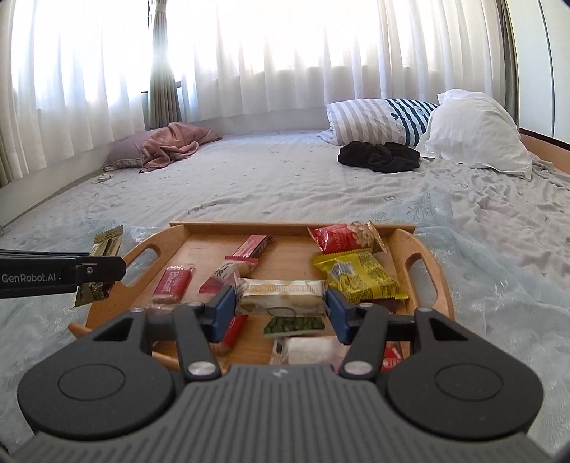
The distance between the camera and point (317, 56) comes out to one hundred thirty-five centimetres.
The depth of point (458, 233) is thirty-two centimetres.
Depth comparison of point (218, 202) and point (287, 128): the farther is point (287, 128).
